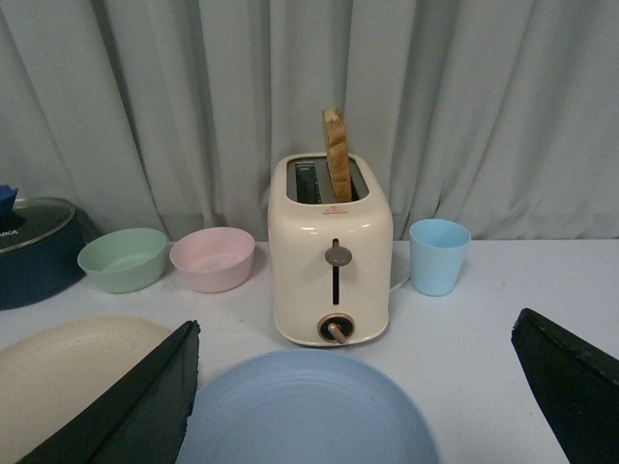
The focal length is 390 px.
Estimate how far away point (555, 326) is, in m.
0.087
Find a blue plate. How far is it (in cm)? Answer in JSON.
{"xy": [300, 406], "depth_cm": 36.3}
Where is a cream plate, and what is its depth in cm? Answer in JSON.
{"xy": [59, 369], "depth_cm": 40.6}
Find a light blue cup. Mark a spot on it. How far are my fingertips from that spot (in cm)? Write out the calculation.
Where the fingertips would meet: at (340, 323), depth ≈ 10.0 cm
Light blue cup: at (435, 271), depth ≈ 48.2 cm
Forward = object depth − fingertip depth = 48.2 − 10.0 = 38.2 cm
Right of the fingertips ≈ 14.9 cm
Down from the fingertips ≈ 2.1 cm
Total distance = √(forward² + right² + down²) = √(38.2² + 14.9² + 2.1²) = 41.1 cm
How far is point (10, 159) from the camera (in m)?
0.553
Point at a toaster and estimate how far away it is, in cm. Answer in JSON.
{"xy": [330, 246], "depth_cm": 35.7}
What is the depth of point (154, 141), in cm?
54.0
